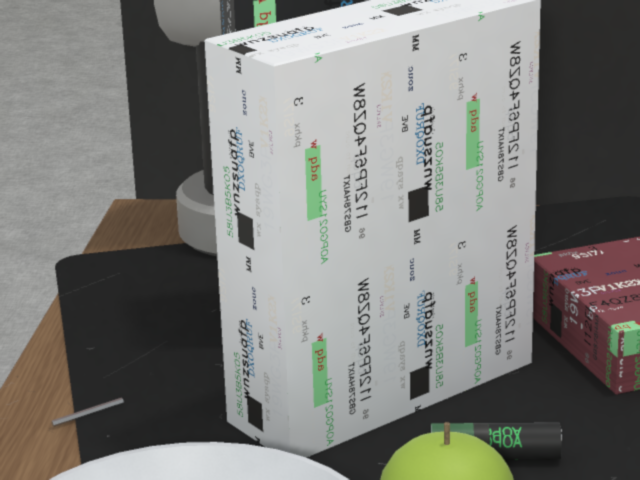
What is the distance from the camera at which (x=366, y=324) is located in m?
0.83

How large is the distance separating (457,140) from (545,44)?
0.40 m

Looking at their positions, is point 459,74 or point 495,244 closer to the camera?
point 459,74

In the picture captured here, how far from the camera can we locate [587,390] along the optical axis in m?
0.89

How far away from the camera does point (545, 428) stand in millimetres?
817

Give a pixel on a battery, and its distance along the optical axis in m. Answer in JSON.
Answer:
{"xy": [514, 438], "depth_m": 0.815}

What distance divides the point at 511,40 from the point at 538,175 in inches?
16.61

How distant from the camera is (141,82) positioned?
4.101 feet

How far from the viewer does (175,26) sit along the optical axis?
3.388 feet

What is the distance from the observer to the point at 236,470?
76.5 centimetres

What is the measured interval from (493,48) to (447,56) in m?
0.03

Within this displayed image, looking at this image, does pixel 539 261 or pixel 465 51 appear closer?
pixel 465 51

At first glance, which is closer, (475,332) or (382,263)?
(382,263)

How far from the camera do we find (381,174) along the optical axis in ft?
2.64

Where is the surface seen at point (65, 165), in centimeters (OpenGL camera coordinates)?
(-47.7, 14.0, -305.9)

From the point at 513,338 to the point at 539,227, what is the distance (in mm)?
209

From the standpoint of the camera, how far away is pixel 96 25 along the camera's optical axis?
393.7cm

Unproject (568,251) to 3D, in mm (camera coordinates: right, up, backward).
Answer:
(147, -7, -965)
